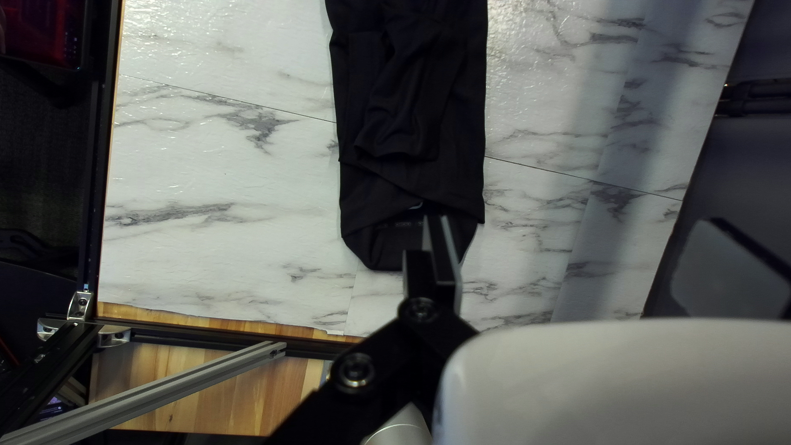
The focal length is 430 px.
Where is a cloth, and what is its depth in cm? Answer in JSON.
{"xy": [408, 43], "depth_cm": 48.1}
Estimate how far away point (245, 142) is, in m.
0.516
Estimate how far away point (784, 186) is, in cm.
54.0
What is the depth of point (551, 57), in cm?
56.1
